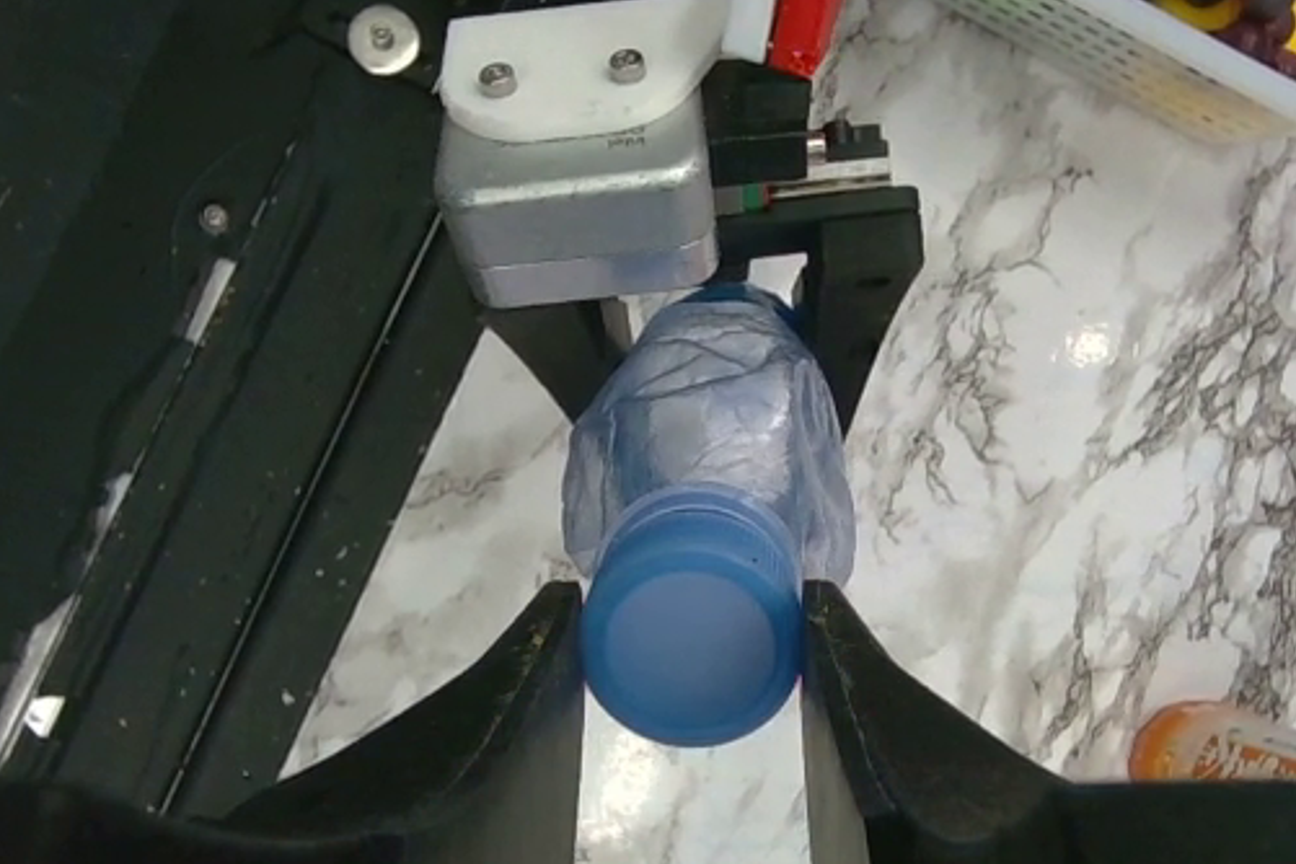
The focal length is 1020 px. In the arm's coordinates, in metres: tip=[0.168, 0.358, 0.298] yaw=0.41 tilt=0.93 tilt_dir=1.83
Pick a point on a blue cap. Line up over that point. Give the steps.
Blue cap: pixel (694, 596)
Going straight down, the gripper lands at: (697, 607)
Error right in the image ~ -0.002 m
Error up in the image ~ 0.002 m
Image right, in the arm's axes = (cos(yaw), sin(yaw)) = (cos(0.41), sin(0.41)) = (0.917, 0.399)
Image up, in the arm's axes = (-sin(yaw), cos(yaw)) = (-0.399, 0.917)
Move = error right * image right + error up * image up = -0.002 * (0.917, 0.399) + 0.002 * (-0.399, 0.917) = (-0.003, 0.001) m
New position = tip + move = (0.168, 0.358) + (-0.003, 0.001) = (0.165, 0.359) m
Length of the move = sqrt((-0.003)**2 + 0.001**2) = 0.003 m
Lined up to begin with (within 0.02 m)? 0.003 < 0.02, so yes
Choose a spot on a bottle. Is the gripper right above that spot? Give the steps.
Bottle: pixel (707, 500)
Going straight down, the gripper lands at: (697, 607)
Error right in the image ~ 0.001 m
Error up in the image ~ 0.016 m
Image right, in the arm's axes = (cos(yaw), sin(yaw)) = (cos(0.41), sin(0.41)) = (0.917, 0.399)
Image up, in the arm's axes = (-sin(yaw), cos(yaw)) = (-0.399, 0.917)
Move = error right * image right + error up * image up = 0.001 * (0.917, 0.399) + 0.016 * (-0.399, 0.917) = (-0.005, 0.015) m
New position = tip + move = (0.168, 0.358) + (-0.005, 0.015) = (0.163, 0.373) m
Length of the move = sqrt((-0.005)**2 + 0.015**2) = 0.016 m
Lined up (within 0.02 m)? 0.016 < 0.02, so yes
